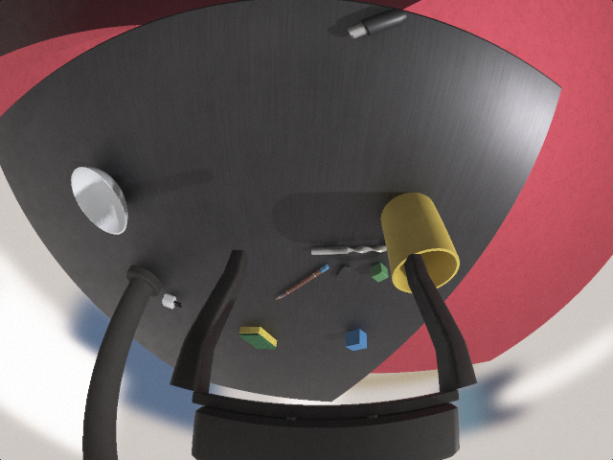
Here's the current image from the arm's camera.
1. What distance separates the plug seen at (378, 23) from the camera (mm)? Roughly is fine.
125 mm
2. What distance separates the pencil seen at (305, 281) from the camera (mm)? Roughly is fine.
356 mm
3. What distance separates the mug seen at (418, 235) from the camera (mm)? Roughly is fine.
196 mm
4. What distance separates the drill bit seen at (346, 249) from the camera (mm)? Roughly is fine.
300 mm
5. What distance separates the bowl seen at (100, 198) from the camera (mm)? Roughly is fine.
283 mm
